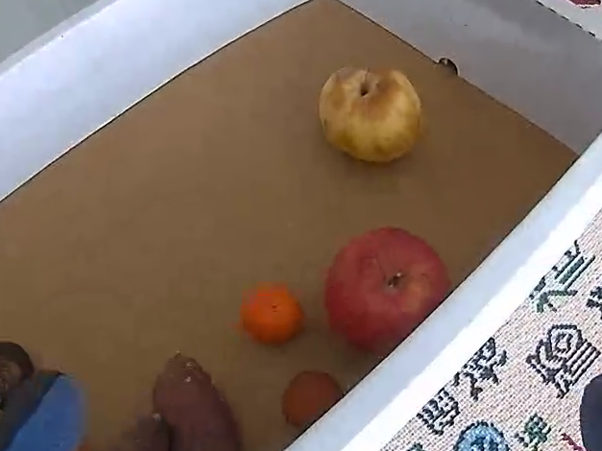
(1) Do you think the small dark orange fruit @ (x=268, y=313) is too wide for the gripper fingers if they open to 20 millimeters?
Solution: Yes
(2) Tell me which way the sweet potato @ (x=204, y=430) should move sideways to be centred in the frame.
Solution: Right
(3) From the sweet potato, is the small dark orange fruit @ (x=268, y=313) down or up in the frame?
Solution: Up
